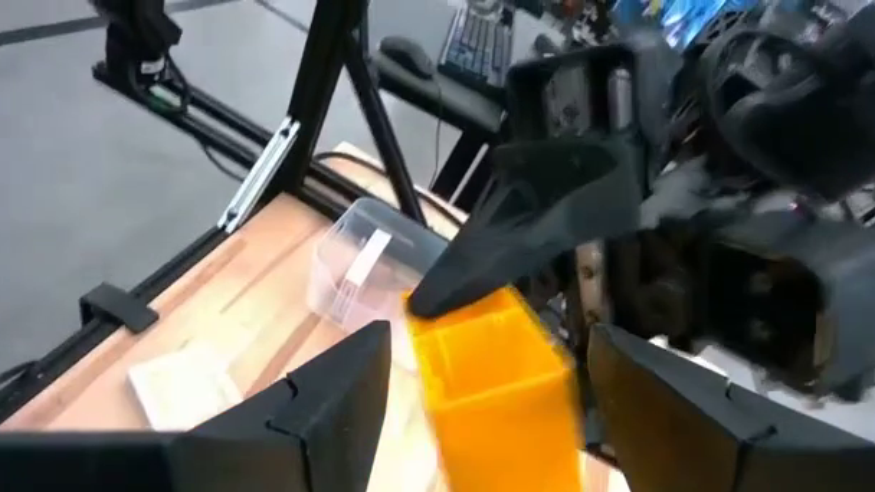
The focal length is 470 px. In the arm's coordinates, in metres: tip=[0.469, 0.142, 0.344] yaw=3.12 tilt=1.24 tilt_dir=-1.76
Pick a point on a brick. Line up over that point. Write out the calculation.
Brick: at (501, 384)
Going straight down, the gripper lands at: (485, 349)
Gap right in the image ~ 0.001 m
Gap up in the image ~ -0.011 m
Image right, in the arm's axes = (cos(yaw), sin(yaw)) = (cos(3.12), sin(3.12)) = (-1.000, 0.022)
Image up, in the arm's axes = (-sin(yaw), cos(yaw)) = (-0.022, -1.000)
Move = gap right * image right + gap up * image up = 0.001 * (-1.000, 0.022) + (-0.011) * (-0.022, -1.000) = (-0.001, 0.011) m
New position = tip + move = (0.469, 0.142) + (-0.001, 0.011) = (0.468, 0.153) m
Length of the move = sqrt((-0.001)**2 + 0.011**2) = 0.011 m
Lined up already (within 0.02 m)? 0.011 < 0.02, so yes
